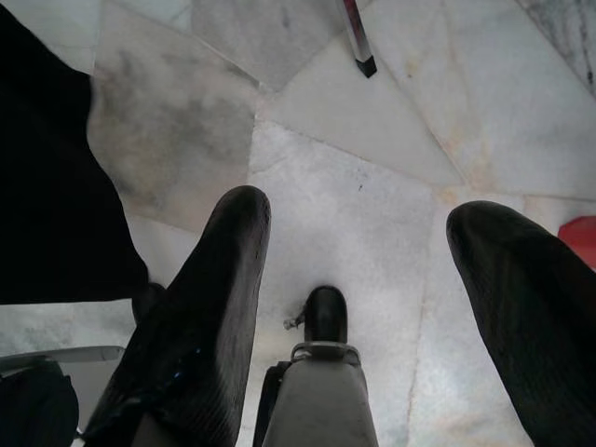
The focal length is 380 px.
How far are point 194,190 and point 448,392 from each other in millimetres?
532

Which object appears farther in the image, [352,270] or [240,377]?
[352,270]

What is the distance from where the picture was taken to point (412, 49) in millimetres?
603

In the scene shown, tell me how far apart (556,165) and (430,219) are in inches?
8.75

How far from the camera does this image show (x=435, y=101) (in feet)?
1.985

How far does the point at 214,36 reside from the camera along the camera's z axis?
0.614 m

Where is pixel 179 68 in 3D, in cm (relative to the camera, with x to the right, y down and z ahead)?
(-20.1, -25.1, 61.7)

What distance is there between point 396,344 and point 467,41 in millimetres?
506

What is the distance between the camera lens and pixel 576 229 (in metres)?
0.555

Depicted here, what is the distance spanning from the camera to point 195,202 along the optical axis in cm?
61.6

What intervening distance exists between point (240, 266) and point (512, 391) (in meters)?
0.060

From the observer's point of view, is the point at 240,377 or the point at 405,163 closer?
the point at 240,377

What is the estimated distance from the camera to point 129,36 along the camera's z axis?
2.026 feet

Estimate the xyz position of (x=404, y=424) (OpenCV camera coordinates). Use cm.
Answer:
(17.1, 33.5, 60.4)

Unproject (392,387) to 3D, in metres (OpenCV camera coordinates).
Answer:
(0.150, 0.274, 0.602)

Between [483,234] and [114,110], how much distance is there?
2.191ft

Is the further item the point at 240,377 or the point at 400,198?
the point at 400,198

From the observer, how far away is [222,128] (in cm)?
61.6

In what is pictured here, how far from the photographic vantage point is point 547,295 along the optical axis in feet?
0.206

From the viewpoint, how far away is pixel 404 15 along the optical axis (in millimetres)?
601

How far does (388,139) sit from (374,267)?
21.1 centimetres
